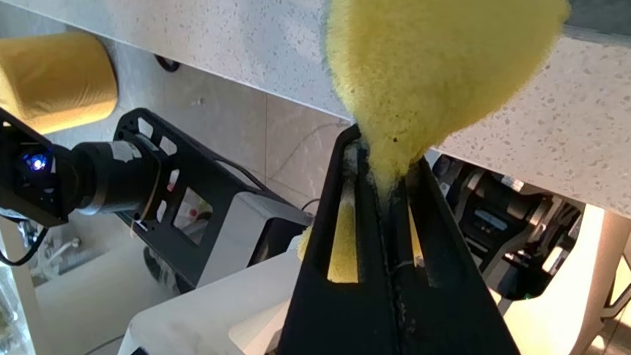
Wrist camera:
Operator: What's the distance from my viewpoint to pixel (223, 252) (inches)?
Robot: roughly 21.6 inches
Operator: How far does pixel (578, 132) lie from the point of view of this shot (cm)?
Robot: roughly 28.1 centimeters
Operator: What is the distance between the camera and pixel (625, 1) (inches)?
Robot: roughly 13.7 inches
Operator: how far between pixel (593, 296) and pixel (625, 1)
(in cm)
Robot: roughly 76.7 centimeters
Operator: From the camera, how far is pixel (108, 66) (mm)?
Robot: roughly 2239 millimeters
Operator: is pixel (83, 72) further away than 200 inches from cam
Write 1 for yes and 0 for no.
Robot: 0
